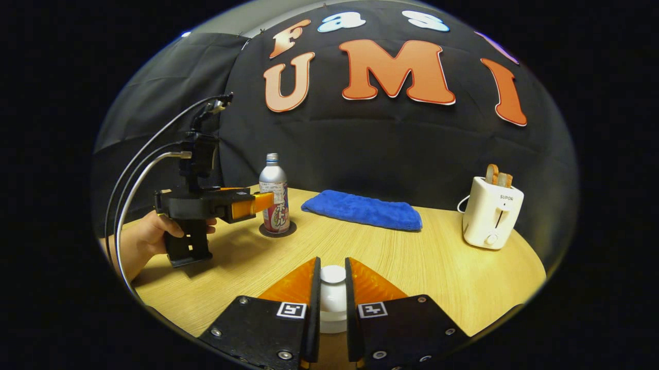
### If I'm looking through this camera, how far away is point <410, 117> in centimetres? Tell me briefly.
Point <410, 117> appears at a camera distance of 41.4 centimetres.

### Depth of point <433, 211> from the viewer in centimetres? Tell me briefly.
Point <433, 211> is at a depth of 47.7 centimetres.

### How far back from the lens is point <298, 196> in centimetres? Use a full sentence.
The distance from the camera to point <298, 196> comes out to 63.0 centimetres.

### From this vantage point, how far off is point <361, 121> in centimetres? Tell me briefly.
Point <361, 121> lies at roughly 49.3 centimetres from the camera.

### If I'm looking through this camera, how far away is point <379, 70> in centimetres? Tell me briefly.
Along the camera's viewing axis, point <379, 70> is 38.7 centimetres out.

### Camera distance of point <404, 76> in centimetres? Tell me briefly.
The camera depth at point <404, 76> is 35.5 centimetres.

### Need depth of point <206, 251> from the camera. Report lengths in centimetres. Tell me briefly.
Point <206, 251> is at a depth of 18.4 centimetres.

